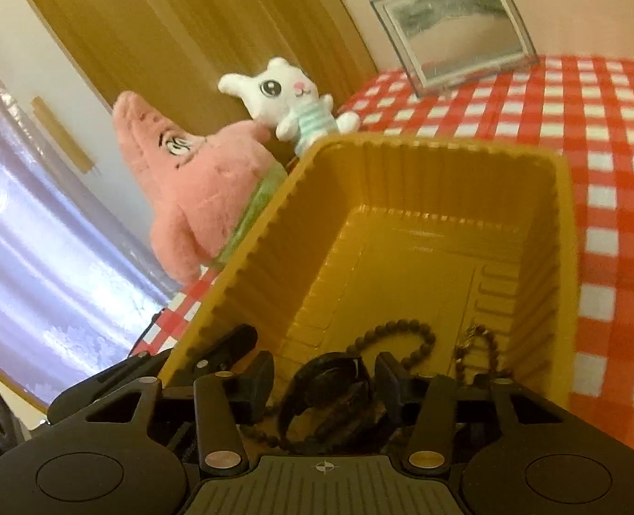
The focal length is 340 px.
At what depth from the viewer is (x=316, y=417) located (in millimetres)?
194

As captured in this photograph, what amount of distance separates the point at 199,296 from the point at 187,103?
0.252 m

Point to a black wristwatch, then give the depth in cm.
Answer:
(333, 380), 19.9 cm

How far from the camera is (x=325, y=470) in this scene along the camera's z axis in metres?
0.052

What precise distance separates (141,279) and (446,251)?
118.0cm

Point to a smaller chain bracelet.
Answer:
(481, 350)

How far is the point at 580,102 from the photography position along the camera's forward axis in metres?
0.302

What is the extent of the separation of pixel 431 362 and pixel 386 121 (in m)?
0.384

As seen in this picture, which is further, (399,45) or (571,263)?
(399,45)

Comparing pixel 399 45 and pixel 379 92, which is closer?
pixel 399 45

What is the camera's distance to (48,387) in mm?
902

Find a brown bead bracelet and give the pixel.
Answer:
(396, 340)

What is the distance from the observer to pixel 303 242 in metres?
0.267

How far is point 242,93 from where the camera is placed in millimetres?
418

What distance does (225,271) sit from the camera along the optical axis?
22.0cm

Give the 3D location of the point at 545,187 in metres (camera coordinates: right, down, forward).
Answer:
(0.168, -0.054, 0.212)

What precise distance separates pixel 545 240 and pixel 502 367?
8.6cm

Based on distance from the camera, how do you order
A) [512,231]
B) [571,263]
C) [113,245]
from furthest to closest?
[113,245], [512,231], [571,263]

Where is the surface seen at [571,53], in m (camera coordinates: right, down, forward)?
(0.414, -0.345, 0.380)

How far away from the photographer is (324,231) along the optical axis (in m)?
0.288

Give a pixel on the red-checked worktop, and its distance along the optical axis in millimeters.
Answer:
[614,187], 214 millimeters
